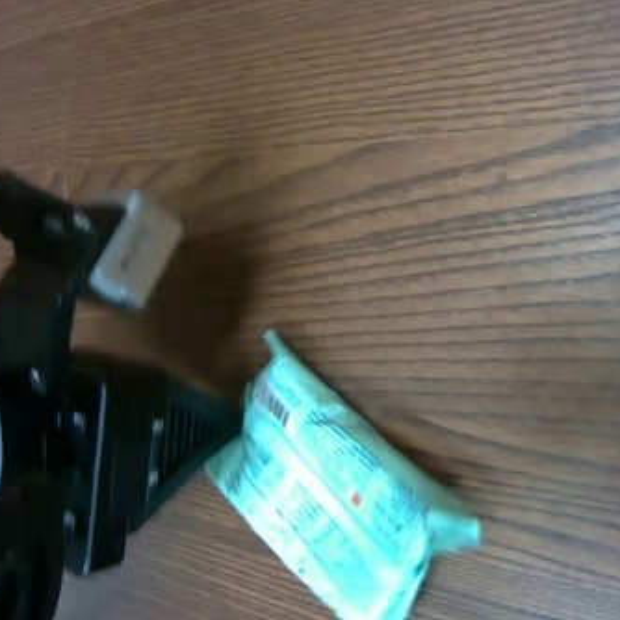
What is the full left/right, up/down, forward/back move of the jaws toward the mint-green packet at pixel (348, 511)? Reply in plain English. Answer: To bring the fingertips to the mint-green packet at pixel (348, 511), the gripper must move 15 mm left, 120 mm down and 117 mm forward.
